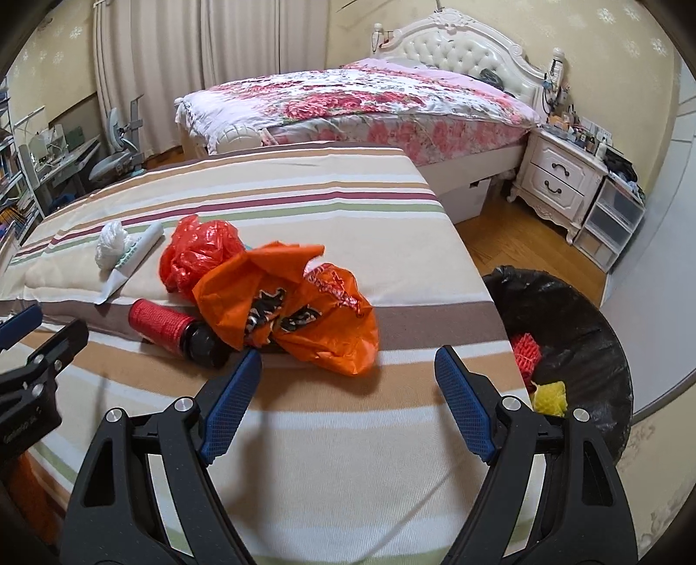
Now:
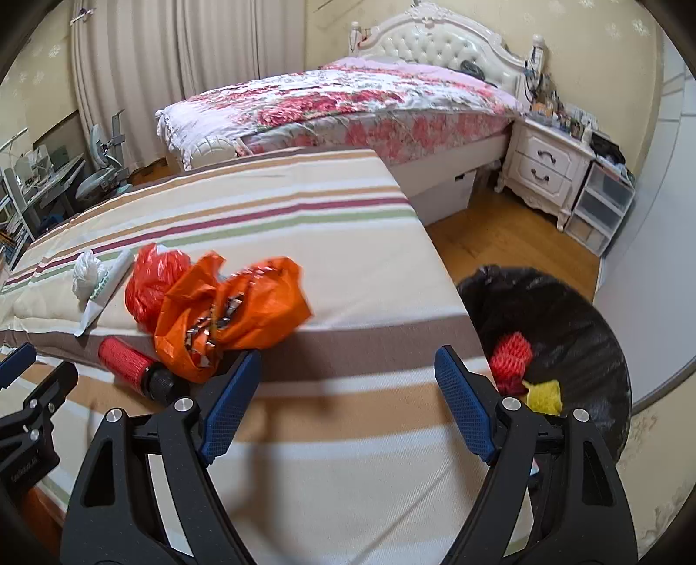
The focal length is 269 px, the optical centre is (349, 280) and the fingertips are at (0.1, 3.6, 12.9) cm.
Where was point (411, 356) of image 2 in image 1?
[443, 334]
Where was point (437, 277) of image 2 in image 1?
[466, 266]
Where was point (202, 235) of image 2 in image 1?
[236, 214]
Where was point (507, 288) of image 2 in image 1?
[522, 288]
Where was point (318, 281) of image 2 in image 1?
[357, 261]
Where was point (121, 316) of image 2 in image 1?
[148, 286]
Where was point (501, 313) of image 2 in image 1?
[514, 313]
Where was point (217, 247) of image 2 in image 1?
[252, 225]
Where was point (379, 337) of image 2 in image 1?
[413, 315]
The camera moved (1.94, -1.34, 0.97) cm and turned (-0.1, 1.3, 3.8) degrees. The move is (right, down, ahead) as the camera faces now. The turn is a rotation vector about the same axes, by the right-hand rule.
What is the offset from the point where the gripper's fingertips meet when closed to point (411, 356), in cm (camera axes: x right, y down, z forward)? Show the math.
In image 1: (443, 334)
Lens distortion: too large to triangulate
Depth ~ 13.4 cm
Right of the camera ~ 3.3 cm
Down from the camera ~ 4.0 cm
From the fingertips = (right, down, depth) - fingertips = (3.3, 4.0, 13.4) - (0.1, 3.6, 12.9) = (3.2, 0.4, 0.5) cm
Between the fingers? maybe
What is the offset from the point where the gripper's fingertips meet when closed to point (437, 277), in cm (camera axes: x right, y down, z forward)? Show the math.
In image 1: (466, 266)
Lens distortion: too large to triangulate
Depth ~ 17.0 cm
Right of the camera ~ 5.8 cm
Down from the camera ~ -0.2 cm
From the fingertips = (right, down, depth) - fingertips = (5.8, -0.2, 17.0) - (0.1, 3.6, 12.9) = (5.7, -3.8, 4.1) cm
Between the fingers? no
